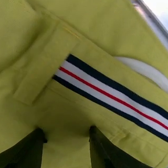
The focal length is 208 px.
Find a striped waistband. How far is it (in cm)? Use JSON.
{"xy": [124, 101], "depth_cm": 13.4}
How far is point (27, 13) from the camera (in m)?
0.11
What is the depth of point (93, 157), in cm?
10.9
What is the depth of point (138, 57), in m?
0.13
